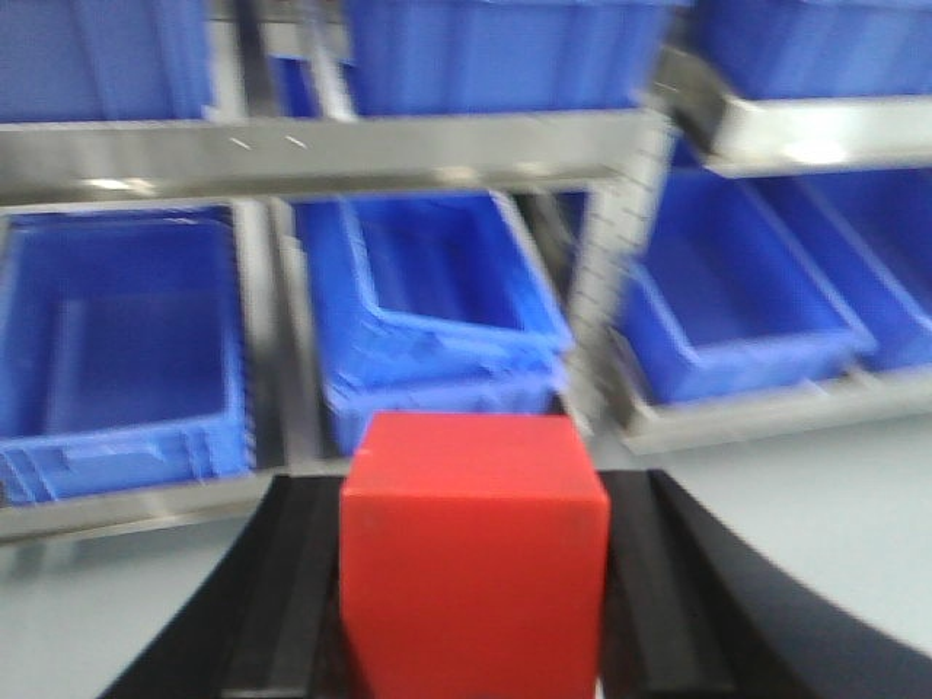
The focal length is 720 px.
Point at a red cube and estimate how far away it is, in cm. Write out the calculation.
Pixel: (474, 527)
Edge pixels: (341, 556), (605, 556)
Size in pixels = 605 - 341 = 264 px
Physical size ≈ 3.4 cm
Distance = focal length · physical size / size in pixels = 720 · 3.4 / 264 = 9.3 cm
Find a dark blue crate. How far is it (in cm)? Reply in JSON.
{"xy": [124, 393], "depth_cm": 112.1}
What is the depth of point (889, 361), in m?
1.357
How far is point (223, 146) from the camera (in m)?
0.756
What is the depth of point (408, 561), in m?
0.092
